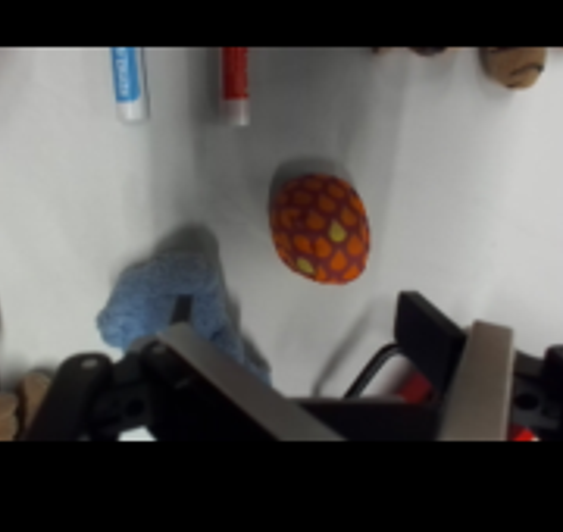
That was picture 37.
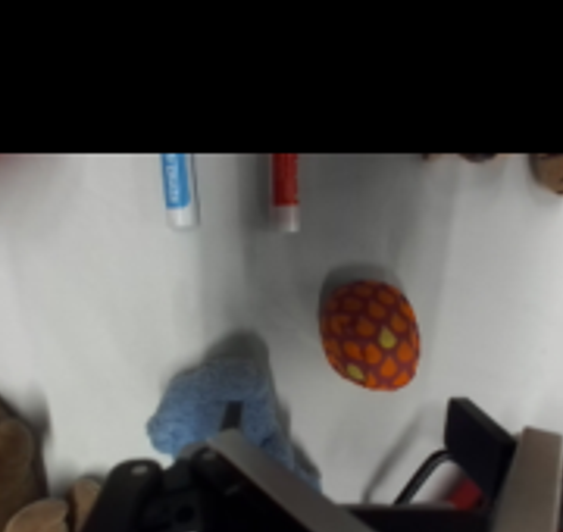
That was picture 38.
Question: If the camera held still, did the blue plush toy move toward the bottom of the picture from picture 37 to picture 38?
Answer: yes

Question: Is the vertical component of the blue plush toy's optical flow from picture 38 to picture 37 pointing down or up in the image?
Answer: up

